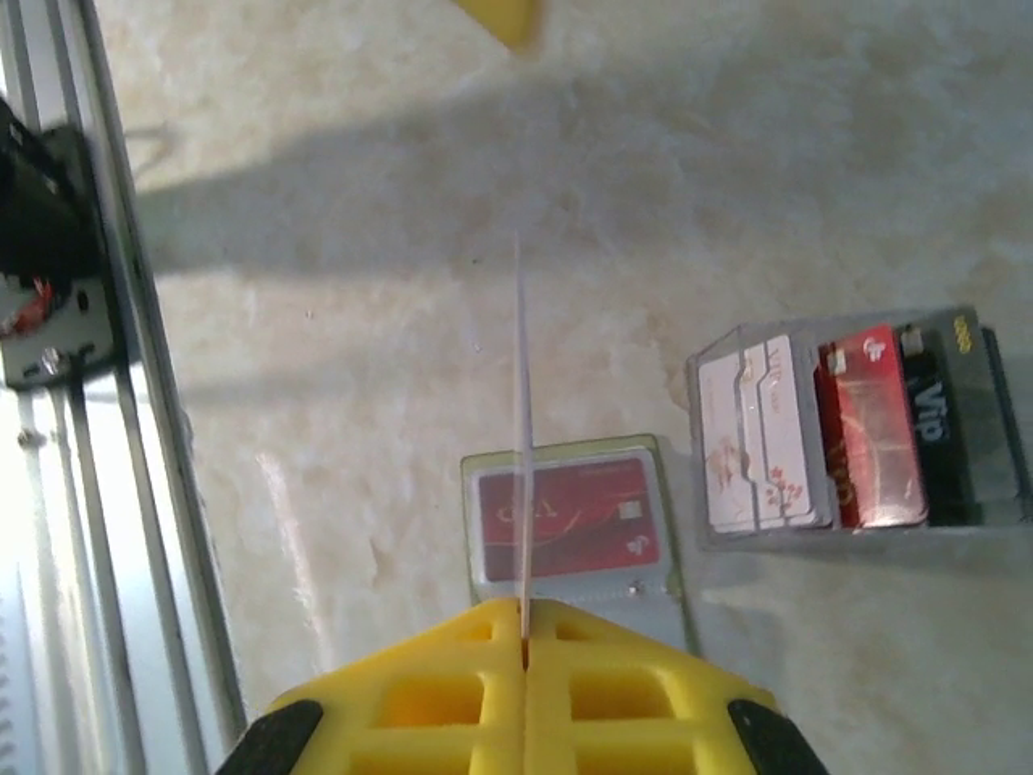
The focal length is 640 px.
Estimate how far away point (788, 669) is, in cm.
30.0
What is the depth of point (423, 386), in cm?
36.4
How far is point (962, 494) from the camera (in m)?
0.263
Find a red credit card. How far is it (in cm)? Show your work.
Position in the image: (862, 394)
Endpoints: (849, 336), (884, 525)
Span in the image = sqrt((884 - 849)^2 + (525 - 336)^2) = 192 px
Actual span: about 8.7 cm
Distance from the camera = focal length * actual span / span in the image = 640 * 8.7 / 192 = 29.0 cm
